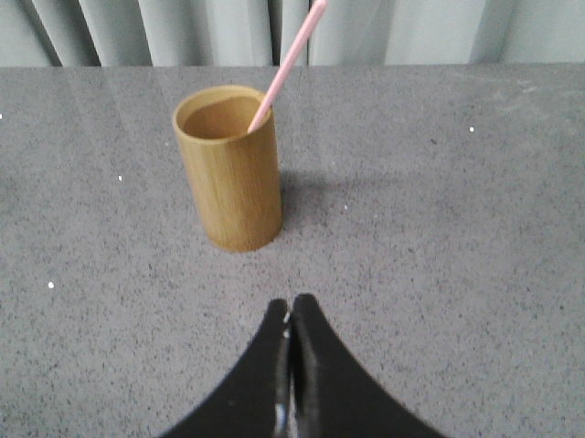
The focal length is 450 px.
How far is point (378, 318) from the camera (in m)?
0.369
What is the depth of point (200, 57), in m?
0.727
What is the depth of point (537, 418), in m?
0.309
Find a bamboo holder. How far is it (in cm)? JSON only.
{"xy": [230, 163], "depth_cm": 34.6}
